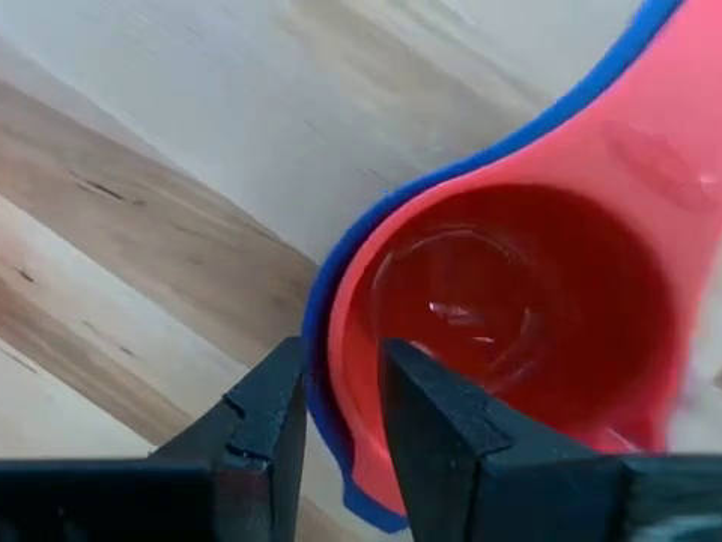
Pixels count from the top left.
**Question:** In the picture, is moving to the red measuring cup near (x=534, y=268) from the centre a move away from or towards the left edge?
**Answer:** away from

**Question:** Should someone who says the red measuring cup near (x=534, y=268) appears left of the gripper in the wrist camera view be corrected?
**Answer:** yes

